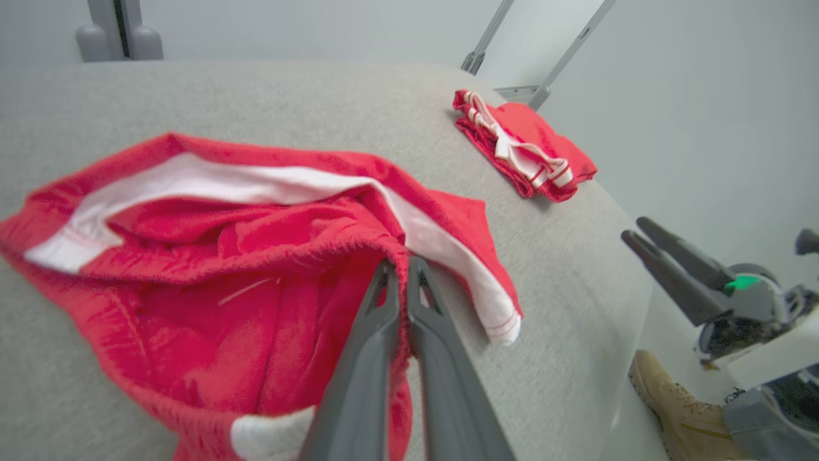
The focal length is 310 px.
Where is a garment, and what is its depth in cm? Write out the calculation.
Pixel: (535, 157)
Endpoints: (469, 91), (573, 195)
Apparent size = sqrt((573 - 469)^2 + (195 - 91)^2) = 147 px
Physical size: about 17.2 cm
Distance from the camera = focal length * physical size / apparent size = 310 * 17.2 / 147 = 36.3 cm
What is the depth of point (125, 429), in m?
0.118
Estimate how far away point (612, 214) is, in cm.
45.8
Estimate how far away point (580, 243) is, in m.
0.365
